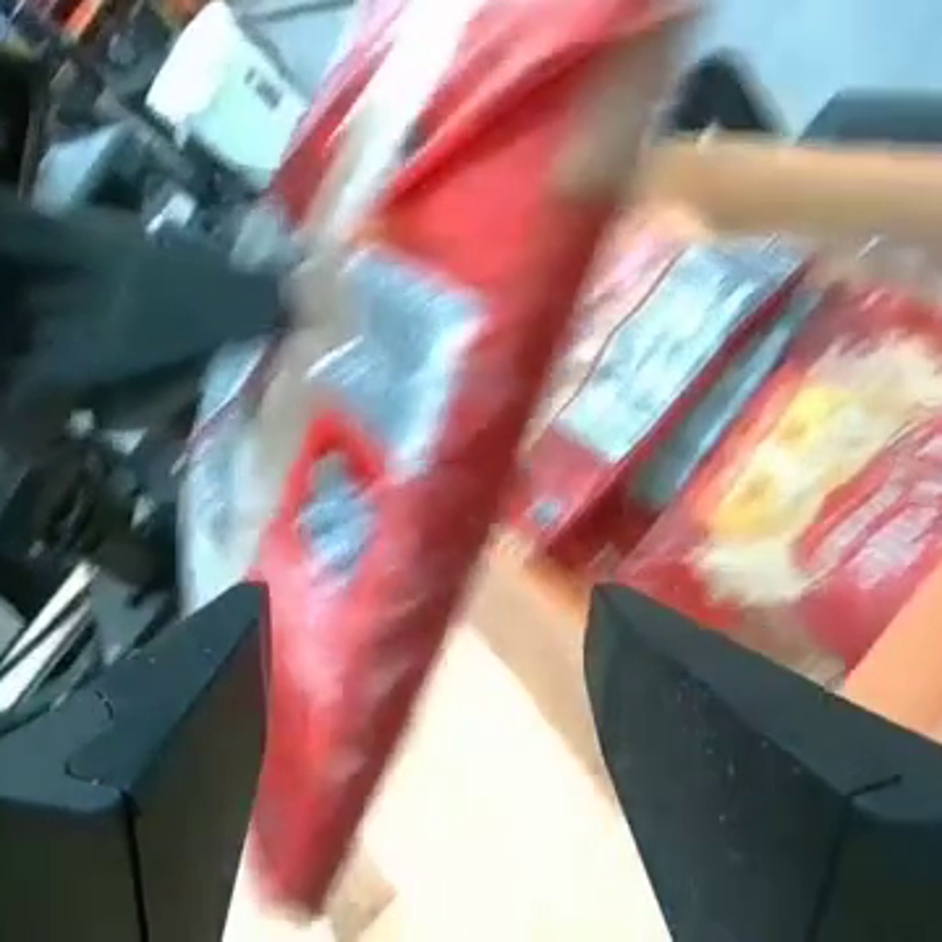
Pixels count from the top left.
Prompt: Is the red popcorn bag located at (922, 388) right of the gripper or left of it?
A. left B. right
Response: B

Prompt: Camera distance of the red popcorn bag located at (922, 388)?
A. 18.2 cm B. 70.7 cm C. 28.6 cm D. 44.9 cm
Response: C

